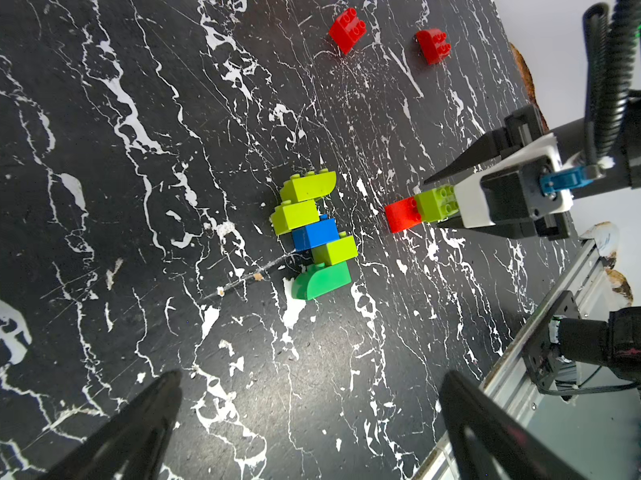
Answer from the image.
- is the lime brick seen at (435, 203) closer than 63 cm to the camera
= yep
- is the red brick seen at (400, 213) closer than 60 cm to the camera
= yep
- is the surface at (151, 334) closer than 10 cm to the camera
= nope
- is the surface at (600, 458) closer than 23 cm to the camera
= nope
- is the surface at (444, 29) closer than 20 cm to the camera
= nope
